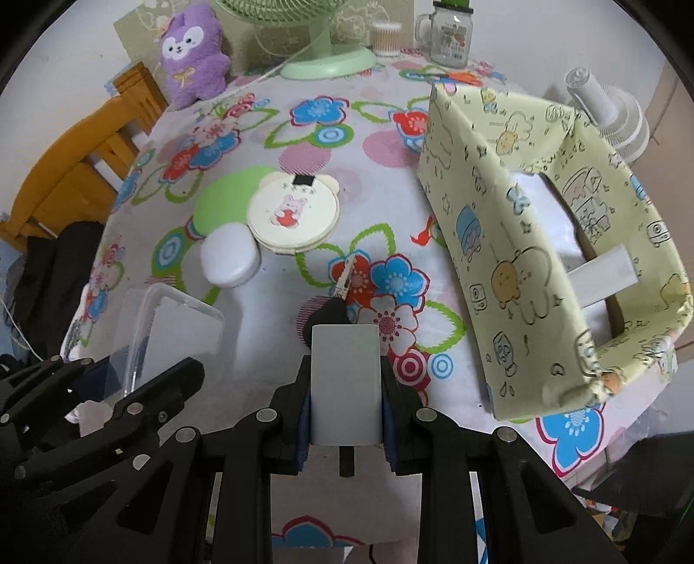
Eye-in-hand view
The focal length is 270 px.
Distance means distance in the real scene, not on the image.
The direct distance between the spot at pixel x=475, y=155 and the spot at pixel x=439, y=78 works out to 14.0 inches.
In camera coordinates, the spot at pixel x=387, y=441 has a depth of 3.1 inches.
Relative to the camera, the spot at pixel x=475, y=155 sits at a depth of 4.2 inches.
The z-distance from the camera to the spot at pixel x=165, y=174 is 10.5 inches.
